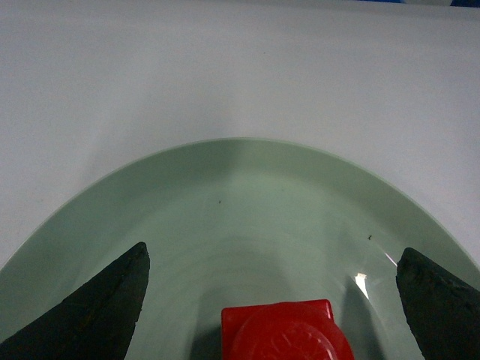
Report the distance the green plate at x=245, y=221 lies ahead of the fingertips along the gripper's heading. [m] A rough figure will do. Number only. 0.03
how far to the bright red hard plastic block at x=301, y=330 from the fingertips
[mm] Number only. 30
